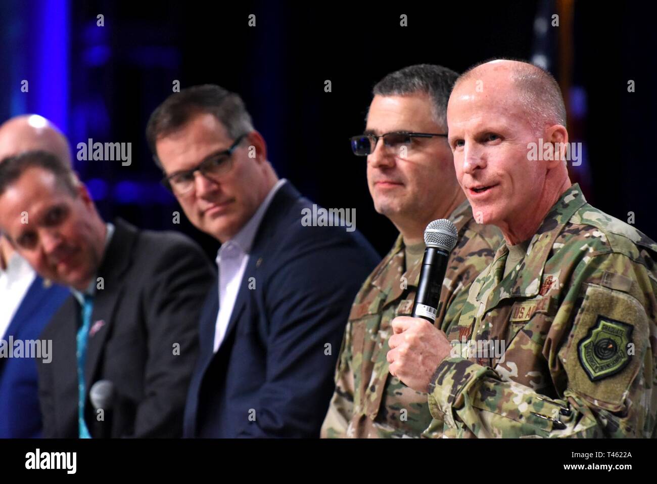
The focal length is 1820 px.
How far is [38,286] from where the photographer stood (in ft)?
25.1

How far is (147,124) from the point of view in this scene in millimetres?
6562

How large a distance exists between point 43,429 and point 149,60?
192 cm

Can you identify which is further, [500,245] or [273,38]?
[273,38]

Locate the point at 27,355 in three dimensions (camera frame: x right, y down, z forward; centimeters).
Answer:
(-117, 44, 707)

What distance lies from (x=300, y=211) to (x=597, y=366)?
9.03ft

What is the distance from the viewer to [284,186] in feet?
20.5

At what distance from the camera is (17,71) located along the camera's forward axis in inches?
362

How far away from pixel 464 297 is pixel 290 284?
127cm

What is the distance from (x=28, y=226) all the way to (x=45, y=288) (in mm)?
780

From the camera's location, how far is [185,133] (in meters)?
6.17

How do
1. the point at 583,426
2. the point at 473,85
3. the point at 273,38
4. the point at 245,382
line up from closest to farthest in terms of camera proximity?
the point at 583,426 → the point at 473,85 → the point at 245,382 → the point at 273,38

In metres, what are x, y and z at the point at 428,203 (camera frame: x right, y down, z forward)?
(0.27, -0.11, 4.93)

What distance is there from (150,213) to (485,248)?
387 cm

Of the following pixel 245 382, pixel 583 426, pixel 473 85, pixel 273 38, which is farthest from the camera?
pixel 273 38

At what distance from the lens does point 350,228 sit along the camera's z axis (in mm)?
5859

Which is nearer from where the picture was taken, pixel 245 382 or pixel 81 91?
pixel 245 382

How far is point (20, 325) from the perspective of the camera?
7410 mm

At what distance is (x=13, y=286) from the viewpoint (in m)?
7.84

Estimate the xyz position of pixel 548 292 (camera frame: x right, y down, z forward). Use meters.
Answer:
(0.44, 0.10, 3.62)

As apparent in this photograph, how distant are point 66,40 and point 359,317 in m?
3.94

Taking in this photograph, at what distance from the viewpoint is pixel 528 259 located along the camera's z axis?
3852 mm

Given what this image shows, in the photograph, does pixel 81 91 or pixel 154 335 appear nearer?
pixel 154 335
